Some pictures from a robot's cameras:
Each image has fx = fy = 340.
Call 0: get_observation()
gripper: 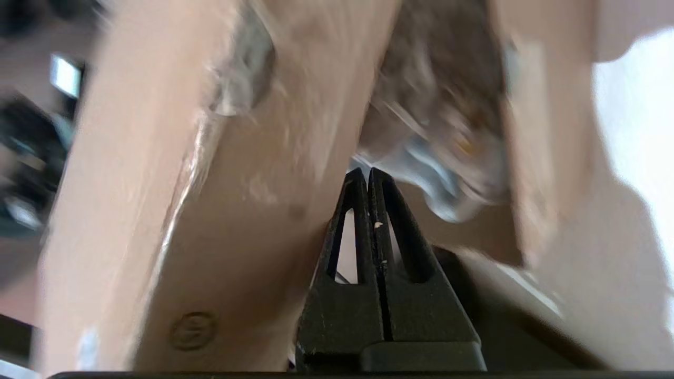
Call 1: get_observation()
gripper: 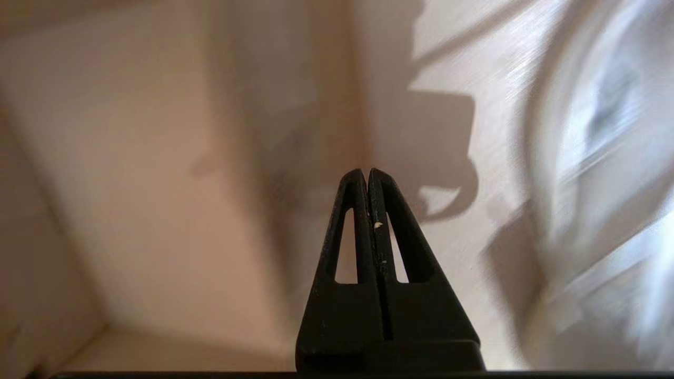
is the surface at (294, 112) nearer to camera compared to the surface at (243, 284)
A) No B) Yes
B

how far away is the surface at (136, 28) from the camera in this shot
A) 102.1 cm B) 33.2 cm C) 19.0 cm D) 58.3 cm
C

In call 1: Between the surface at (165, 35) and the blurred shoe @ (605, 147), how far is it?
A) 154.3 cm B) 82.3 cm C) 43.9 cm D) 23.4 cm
D

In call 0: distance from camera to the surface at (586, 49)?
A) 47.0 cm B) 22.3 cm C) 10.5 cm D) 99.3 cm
B

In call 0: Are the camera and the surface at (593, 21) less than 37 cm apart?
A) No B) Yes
B

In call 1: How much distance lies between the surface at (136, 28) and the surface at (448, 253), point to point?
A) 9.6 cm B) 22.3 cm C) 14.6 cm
B

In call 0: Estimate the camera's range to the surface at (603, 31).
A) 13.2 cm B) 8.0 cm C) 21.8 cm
C

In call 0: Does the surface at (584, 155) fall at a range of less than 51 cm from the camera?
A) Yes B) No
A

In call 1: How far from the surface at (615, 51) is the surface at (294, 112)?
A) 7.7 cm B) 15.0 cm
B

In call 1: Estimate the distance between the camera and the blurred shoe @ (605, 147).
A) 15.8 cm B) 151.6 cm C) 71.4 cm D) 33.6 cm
A

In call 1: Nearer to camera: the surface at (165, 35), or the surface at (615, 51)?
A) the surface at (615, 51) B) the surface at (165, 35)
A

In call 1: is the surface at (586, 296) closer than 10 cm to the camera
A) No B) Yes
A

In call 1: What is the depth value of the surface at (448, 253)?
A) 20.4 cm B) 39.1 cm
A

